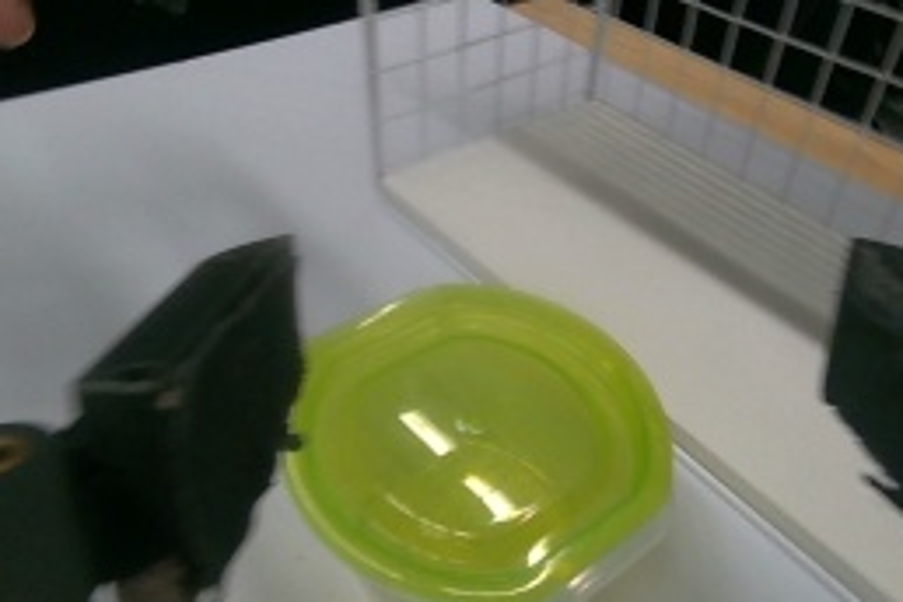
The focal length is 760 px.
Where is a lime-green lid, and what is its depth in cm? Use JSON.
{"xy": [477, 474], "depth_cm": 20.3}
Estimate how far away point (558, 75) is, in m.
0.496
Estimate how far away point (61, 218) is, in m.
0.372
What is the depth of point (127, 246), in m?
0.357
